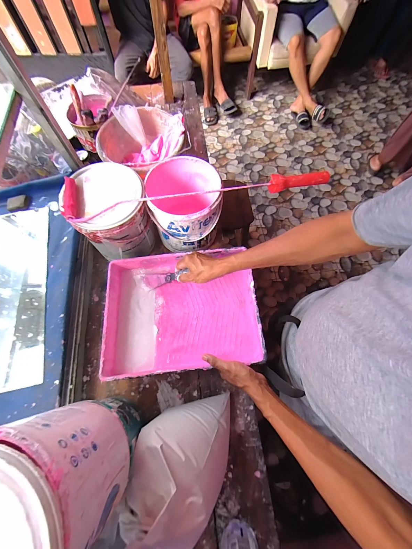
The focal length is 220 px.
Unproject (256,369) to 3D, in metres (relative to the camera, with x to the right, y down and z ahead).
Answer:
(0.100, 0.190, 0.447)

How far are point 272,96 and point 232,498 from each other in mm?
2854

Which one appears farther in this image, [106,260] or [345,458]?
[106,260]

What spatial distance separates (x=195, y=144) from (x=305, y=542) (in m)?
1.764

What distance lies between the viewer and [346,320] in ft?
0.938

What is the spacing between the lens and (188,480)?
1.223 feet

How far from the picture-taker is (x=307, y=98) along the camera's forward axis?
180.4 cm

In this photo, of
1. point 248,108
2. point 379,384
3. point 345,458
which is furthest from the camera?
point 248,108

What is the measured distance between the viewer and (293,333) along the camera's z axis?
1.514 ft

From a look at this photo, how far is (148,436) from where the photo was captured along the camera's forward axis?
0.410m

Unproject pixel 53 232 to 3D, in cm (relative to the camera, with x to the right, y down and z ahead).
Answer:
(-44.8, -12.3, 63.4)

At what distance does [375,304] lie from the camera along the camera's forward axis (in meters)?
0.272

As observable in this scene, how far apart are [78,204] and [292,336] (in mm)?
528

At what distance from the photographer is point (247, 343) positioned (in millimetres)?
495

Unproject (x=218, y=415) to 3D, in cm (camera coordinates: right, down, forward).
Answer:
(2.5, 29.8, 47.6)

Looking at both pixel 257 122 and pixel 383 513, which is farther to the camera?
pixel 257 122

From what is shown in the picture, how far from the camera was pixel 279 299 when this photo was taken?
4.526 ft

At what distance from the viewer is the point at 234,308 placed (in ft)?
1.754

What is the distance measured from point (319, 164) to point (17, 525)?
2213 millimetres

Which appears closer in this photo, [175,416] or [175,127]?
[175,416]

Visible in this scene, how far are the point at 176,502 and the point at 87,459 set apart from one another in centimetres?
19.6

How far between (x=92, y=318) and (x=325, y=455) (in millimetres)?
564

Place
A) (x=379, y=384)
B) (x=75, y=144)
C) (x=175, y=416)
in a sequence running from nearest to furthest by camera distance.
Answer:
1. (x=379, y=384)
2. (x=175, y=416)
3. (x=75, y=144)
